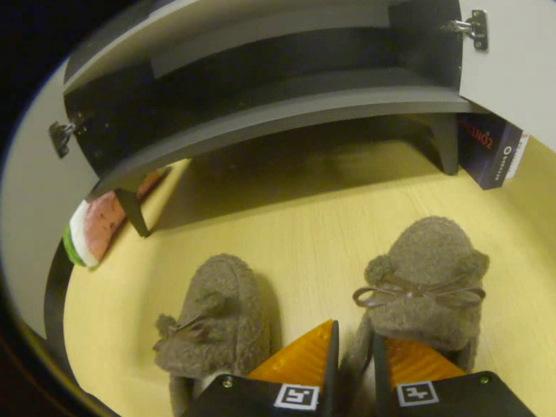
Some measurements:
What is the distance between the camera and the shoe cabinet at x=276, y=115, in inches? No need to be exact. Approximately 8 inches
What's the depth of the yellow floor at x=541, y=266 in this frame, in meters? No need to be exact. Approximately 0.12 meters
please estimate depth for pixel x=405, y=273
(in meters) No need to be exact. Approximately 0.12 meters
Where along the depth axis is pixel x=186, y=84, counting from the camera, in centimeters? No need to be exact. Approximately 44 centimeters
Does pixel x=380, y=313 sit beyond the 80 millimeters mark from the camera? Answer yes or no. Yes
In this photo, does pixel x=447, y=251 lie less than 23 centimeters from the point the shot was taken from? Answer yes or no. Yes
